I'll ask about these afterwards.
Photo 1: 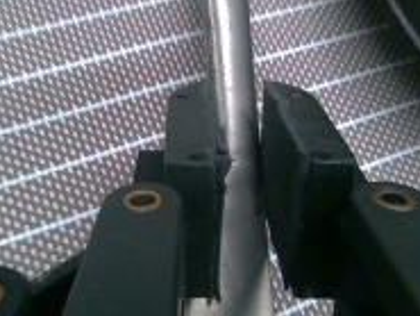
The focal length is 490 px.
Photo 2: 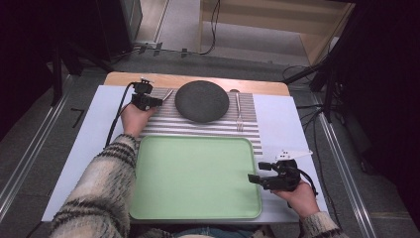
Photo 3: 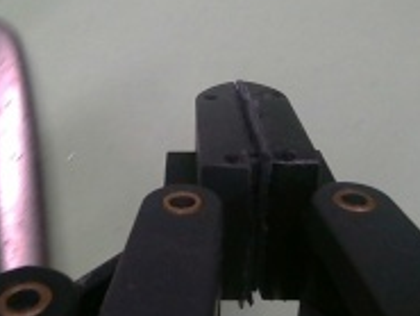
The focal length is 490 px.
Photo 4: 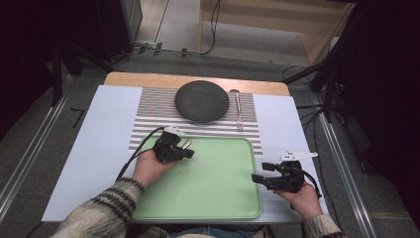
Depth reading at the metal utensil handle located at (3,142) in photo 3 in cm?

11.1

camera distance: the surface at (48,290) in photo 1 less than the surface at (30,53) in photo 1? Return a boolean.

True

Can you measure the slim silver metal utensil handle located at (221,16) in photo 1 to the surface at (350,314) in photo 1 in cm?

7.0

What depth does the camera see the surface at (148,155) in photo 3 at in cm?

12.2

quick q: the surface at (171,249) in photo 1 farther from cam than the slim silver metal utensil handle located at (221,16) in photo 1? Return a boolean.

False

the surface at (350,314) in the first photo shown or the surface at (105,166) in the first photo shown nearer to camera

surface at (350,314) in the first photo shown

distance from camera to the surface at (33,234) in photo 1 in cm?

11.3

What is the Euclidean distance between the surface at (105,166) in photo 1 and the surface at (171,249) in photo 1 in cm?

6.2

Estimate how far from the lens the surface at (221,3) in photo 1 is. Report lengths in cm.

11.6

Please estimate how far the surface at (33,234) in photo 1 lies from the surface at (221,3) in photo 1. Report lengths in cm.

7.0

